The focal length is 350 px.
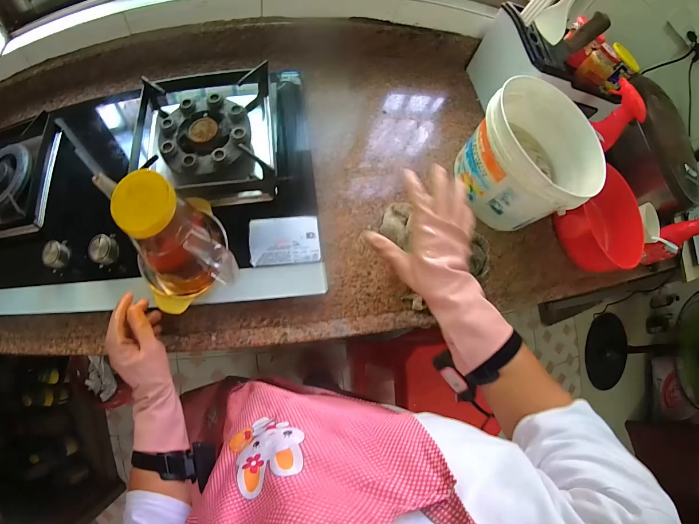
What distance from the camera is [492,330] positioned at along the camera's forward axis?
0.350 metres

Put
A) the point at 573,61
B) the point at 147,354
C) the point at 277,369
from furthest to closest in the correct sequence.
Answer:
the point at 277,369
the point at 573,61
the point at 147,354

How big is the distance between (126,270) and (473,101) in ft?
2.367

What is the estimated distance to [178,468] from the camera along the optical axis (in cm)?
32.5

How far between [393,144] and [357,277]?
0.794 feet

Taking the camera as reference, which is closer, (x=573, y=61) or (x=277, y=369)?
(x=573, y=61)

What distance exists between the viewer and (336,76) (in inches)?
23.24

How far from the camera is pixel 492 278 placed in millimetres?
556

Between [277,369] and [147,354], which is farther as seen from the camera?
[277,369]

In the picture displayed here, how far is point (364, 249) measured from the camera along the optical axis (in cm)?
52.0

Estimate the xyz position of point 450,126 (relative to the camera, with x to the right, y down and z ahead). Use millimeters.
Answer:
(197, -256, 616)

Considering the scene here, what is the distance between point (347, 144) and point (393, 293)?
0.831ft

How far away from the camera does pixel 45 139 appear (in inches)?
15.67

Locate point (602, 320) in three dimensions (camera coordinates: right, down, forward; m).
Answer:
(1.288, 0.289, 1.416)

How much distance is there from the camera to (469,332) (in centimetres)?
35.5

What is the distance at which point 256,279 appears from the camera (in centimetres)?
45.3

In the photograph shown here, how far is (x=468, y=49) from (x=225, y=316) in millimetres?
703

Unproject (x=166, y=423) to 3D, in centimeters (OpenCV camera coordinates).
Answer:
(-20.5, 18.4, 32.7)

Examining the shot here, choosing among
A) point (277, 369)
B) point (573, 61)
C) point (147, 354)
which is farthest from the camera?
point (277, 369)

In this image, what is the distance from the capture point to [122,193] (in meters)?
0.244

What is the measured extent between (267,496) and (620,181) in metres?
0.821

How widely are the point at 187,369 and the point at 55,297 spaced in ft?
2.674
